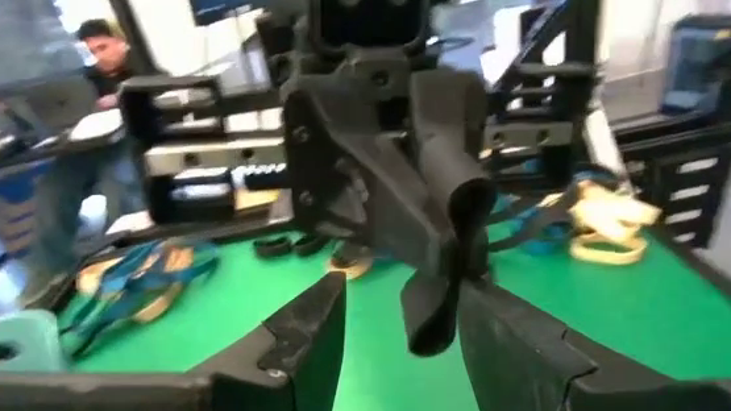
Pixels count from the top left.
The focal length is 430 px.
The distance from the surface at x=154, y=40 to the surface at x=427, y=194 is 103.0 cm.
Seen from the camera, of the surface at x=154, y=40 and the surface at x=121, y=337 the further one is the surface at x=154, y=40.
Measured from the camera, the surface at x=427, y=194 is 11.3 cm away.
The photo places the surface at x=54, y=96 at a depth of 198.1 cm.
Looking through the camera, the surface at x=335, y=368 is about 8.2 cm away.
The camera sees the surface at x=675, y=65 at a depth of 235.1 cm.
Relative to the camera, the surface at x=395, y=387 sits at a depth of 35.7 cm.
